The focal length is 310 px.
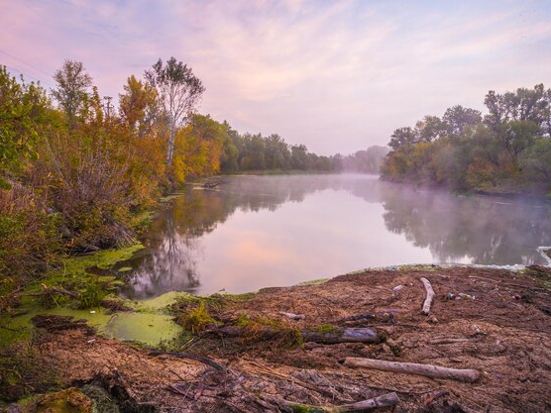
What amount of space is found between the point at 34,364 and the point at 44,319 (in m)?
1.74

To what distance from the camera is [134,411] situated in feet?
10.6

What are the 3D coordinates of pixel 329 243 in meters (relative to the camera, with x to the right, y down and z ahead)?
(2.31, 1.59, 13.48)

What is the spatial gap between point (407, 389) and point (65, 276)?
7.44 meters

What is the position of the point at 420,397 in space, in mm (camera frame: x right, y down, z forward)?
(1714, 2266, 3728)

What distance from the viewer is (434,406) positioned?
3596 millimetres

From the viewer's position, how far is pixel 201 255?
430 inches

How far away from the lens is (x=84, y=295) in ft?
19.4

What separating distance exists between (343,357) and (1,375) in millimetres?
4301

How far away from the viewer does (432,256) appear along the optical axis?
495 inches

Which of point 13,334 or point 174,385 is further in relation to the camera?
point 13,334

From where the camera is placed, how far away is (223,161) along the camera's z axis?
65980 mm

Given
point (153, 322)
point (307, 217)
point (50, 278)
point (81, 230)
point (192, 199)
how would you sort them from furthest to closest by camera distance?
point (192, 199) > point (307, 217) > point (81, 230) > point (50, 278) > point (153, 322)

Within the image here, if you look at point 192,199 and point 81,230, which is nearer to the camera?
point 81,230

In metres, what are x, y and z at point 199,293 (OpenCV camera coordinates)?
(-1.90, 2.17, 7.70)

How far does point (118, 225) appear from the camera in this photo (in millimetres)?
10717

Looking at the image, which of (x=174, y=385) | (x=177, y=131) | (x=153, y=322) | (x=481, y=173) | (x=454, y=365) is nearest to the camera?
(x=174, y=385)

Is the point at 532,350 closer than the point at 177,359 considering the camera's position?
No

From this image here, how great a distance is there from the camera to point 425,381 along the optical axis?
13.4 feet

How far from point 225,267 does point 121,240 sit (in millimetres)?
3925

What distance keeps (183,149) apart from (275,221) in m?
19.7

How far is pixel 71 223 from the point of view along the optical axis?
9284 millimetres

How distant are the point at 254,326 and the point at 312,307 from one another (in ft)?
6.04
